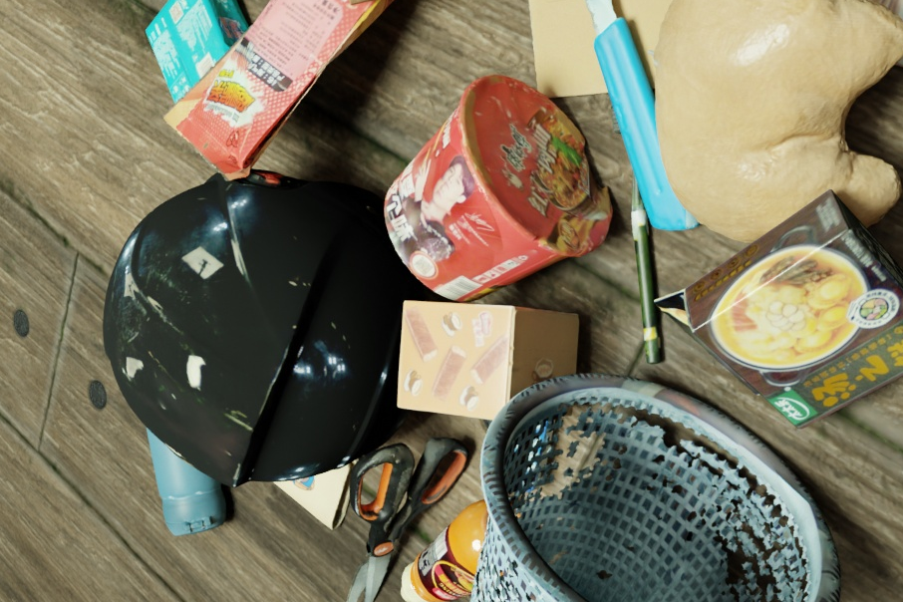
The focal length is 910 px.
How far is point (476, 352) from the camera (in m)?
0.616
